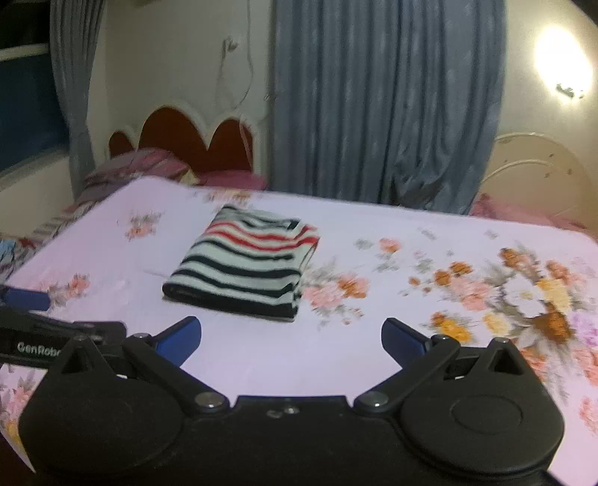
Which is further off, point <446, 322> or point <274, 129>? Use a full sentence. Between point <274, 129> and point <446, 322>, the one that lies farther from the camera is point <274, 129>.
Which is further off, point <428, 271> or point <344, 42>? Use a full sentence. Between point <344, 42> and point <428, 271>, the one that lies farther from the camera is point <344, 42>.
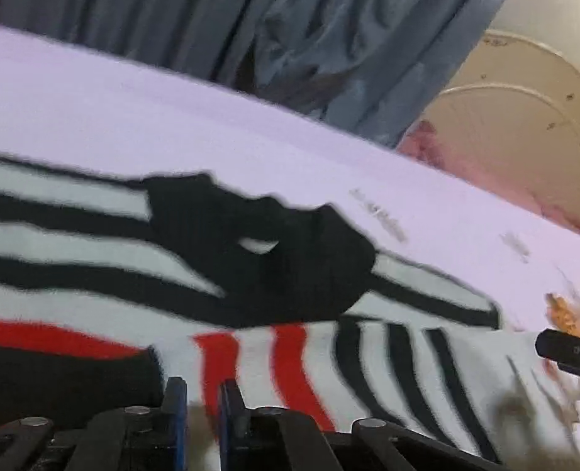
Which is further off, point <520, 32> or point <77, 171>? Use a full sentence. Between point <77, 171> and point <520, 32>, the one that lies farther from the camera is point <520, 32>.
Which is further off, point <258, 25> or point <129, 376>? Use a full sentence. Between point <129, 376> and point <258, 25>, the one that lies farther from the camera is point <258, 25>.
